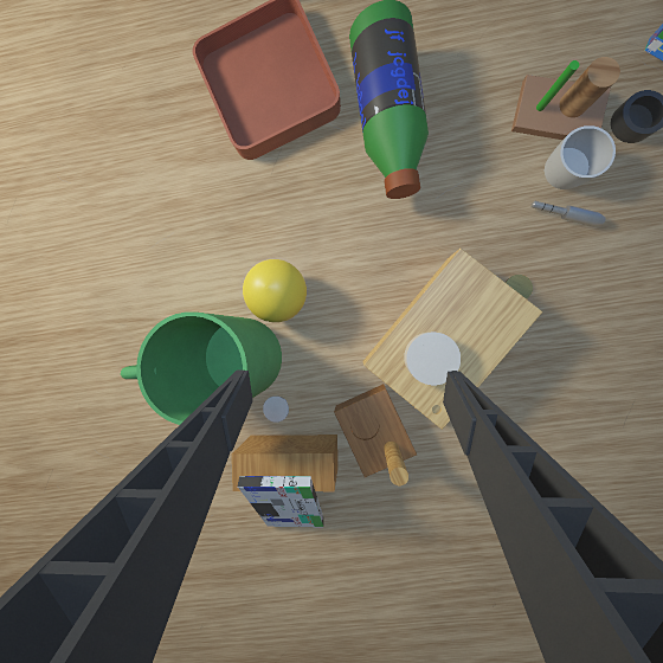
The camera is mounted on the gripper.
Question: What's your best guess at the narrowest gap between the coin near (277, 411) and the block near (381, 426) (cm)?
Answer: about 5 centimetres

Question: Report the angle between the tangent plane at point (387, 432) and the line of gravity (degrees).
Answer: about 90°

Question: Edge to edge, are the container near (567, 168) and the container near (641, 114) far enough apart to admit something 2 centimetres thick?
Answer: yep

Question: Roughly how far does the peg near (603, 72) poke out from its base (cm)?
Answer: about 4 centimetres

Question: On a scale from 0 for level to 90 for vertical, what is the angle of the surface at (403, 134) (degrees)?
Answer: about 28°

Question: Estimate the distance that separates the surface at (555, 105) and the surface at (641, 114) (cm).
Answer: about 8 centimetres

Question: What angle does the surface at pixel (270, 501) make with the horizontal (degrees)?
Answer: about 46°

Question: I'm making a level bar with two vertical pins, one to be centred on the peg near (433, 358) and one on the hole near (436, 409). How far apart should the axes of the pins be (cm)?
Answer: about 4 centimetres

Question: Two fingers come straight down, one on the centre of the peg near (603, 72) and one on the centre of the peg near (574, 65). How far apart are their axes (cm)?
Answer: about 3 centimetres

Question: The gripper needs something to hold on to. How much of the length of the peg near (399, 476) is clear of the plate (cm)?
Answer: about 6 centimetres

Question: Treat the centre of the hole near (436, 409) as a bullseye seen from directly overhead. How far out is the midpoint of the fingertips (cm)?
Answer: about 8 centimetres

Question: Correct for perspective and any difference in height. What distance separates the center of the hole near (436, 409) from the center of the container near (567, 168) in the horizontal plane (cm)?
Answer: about 25 centimetres

